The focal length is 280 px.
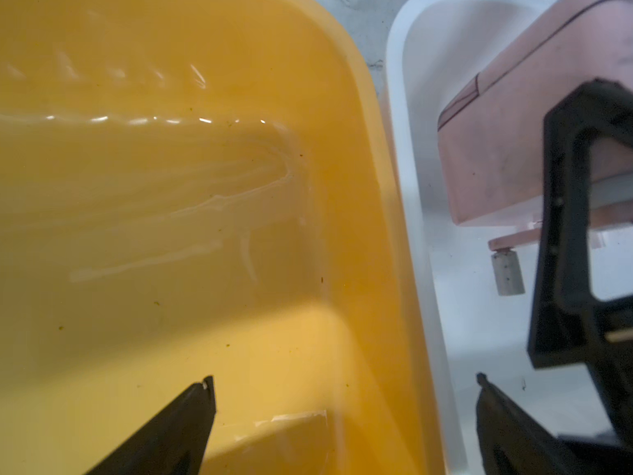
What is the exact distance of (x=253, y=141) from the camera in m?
0.165

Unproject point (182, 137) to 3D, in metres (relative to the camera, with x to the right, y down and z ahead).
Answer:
(-0.072, -0.051, 0.157)

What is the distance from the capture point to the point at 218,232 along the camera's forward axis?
155 mm

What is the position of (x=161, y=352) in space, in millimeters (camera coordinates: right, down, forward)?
(-76, 53, 142)

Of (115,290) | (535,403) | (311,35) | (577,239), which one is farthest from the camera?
(535,403)

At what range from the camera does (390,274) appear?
0.101m

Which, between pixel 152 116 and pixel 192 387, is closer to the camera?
pixel 192 387

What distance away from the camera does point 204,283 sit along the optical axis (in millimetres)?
150

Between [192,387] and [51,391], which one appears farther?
[51,391]

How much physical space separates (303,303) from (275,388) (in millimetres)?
44

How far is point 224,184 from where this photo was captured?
15.9cm

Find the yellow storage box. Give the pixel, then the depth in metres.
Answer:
(148, 203), 0.150 metres

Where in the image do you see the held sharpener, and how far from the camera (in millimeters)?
(532,117), 103 millimeters

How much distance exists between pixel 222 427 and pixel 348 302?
8.6cm

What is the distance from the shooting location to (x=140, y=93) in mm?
144

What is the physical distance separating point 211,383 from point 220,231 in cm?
7.1

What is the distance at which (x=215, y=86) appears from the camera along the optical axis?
0.478 ft

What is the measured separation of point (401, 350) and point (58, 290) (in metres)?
0.157

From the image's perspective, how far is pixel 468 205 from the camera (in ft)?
0.445
